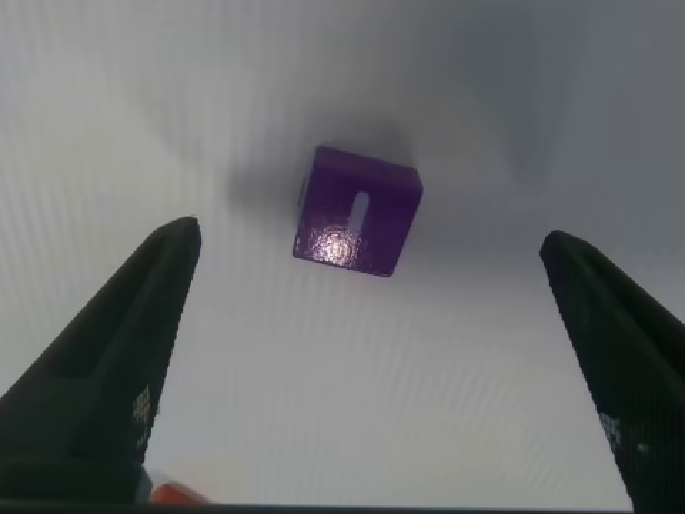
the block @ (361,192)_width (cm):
3.0
